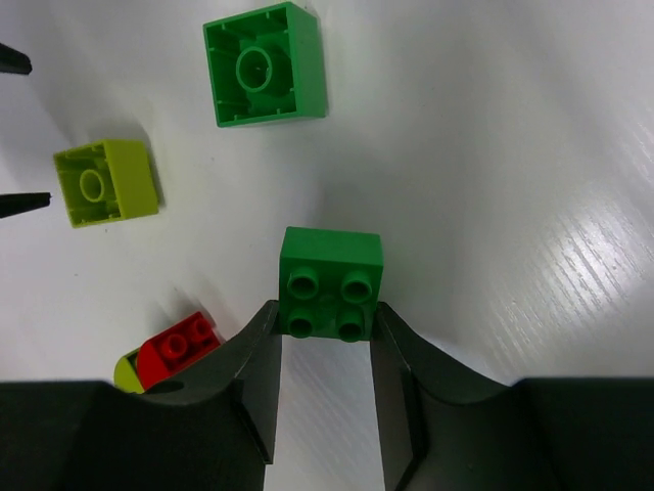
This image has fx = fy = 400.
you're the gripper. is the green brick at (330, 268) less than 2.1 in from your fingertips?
Yes.
